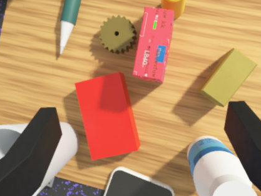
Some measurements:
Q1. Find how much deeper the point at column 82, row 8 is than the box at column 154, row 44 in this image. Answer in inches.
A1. 3.5

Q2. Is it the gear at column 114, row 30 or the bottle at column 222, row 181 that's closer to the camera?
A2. bottle

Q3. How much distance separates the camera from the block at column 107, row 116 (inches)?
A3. 10.6

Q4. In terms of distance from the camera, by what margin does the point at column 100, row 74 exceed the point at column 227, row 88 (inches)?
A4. 2.3

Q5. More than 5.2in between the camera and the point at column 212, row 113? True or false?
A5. true

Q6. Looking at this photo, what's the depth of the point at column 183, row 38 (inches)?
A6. 11.0

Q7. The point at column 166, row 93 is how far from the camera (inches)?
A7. 11.2

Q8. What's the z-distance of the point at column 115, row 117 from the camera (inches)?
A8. 10.5

